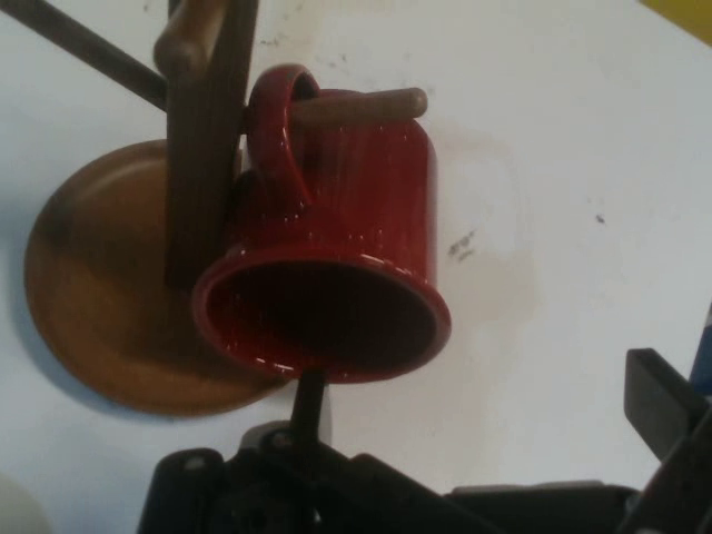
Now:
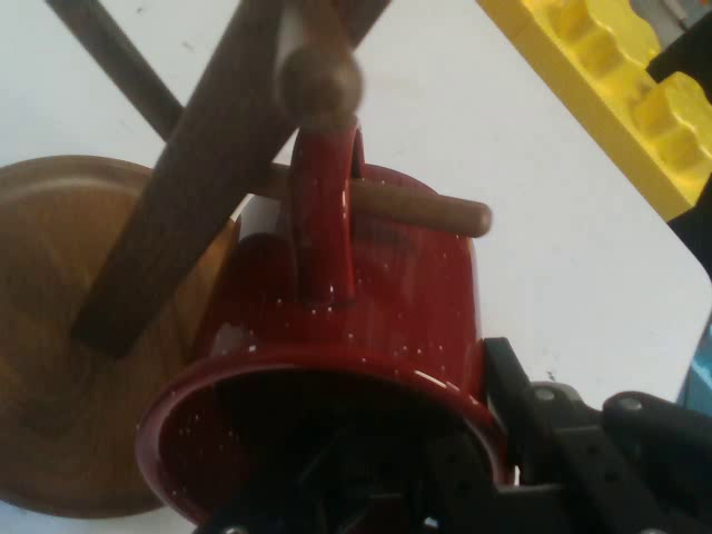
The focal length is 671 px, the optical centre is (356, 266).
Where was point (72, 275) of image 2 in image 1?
[155, 239]
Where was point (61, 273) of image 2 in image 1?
[146, 239]
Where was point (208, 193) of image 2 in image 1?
[207, 142]
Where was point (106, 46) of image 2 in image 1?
[100, 56]
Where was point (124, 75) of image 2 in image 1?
[120, 73]
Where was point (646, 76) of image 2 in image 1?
out of view
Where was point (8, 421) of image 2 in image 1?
[139, 357]
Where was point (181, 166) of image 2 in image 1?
[181, 128]
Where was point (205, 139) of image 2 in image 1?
[187, 103]
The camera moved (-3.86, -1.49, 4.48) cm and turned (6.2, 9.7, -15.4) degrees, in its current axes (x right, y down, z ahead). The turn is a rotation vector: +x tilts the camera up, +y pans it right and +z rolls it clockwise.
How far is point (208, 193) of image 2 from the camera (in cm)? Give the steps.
Match in image 1: (207, 142)
Lens distortion: small
Corrected for the turn = (207, 142) rotated by (-6.2, -9.7, 15.4) degrees = (118, 159)
Shift in x = 118 − 208 = -90 px
Pixels from centre = 118 − 356 = -238 px
Depth = (focal length × move right − pixels from centre × move ahead) ÷ shift = (671 × (-3.86) − (-238) × 4.48) ÷ (-90) = (-2590.06 − (-1066.24)) ÷ (-90) = -1523.82 ÷ (-90) = 16.9 cm
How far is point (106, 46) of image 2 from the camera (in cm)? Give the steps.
Match in image 1: (100, 56)
Lens distortion: small
Corrected for the turn = (100, 56) rotated by (-6.2, -9.7, 15.4) degrees = (33, 43)
Shift in x = 33 − 106 = -73 px
Pixels from centre = 33 − 356 = -323 px
Depth = (focal length × move right − pixels from centre × move ahead) ÷ shift = (671 × (-3.86) − (-323) × 4.48) ÷ (-73) = (-2590.06 − (-1447.04)) ÷ (-73) = -1143.02 ÷ (-73) = 15.7 cm
